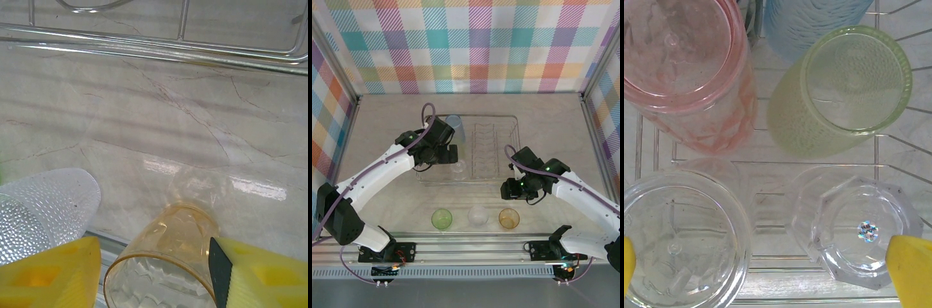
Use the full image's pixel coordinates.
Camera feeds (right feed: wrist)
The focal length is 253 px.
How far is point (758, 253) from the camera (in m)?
0.259
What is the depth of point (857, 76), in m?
0.132
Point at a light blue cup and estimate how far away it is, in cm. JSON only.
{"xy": [812, 19], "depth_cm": 17.1}
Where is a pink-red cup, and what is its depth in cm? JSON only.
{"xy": [671, 57], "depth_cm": 10.0}
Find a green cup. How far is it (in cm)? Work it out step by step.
Location: (845, 83)
Edge pixels: (803, 55), (872, 135)
Apparent span = sqrt((872 - 803)^2 + (135 - 55)^2) = 106 px
Actual span ≈ 5.4 cm
Distance from the camera = focal length * actual span / apparent span = 253 * 5.4 / 106 = 12.9 cm
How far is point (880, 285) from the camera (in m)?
0.145
